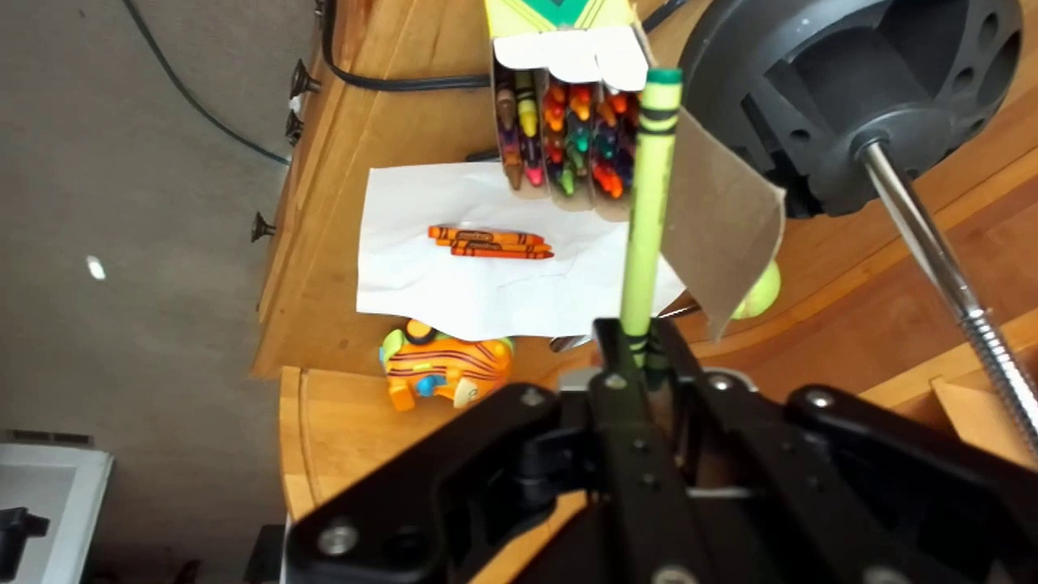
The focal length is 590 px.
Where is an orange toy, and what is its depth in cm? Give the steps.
Location: (448, 367)
Edges: (384, 366), (511, 359)
Apparent size = sqrt((511 - 384)**2 + (366 - 359)**2) = 127 px
True size ~ 11.5 cm
Distance = focal length * true size / apparent size = 590 * 11.5 / 127 = 53.4 cm
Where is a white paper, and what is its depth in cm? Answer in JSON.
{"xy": [481, 298], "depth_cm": 50.8}
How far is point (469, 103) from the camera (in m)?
0.354
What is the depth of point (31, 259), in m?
1.508
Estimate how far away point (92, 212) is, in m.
1.407
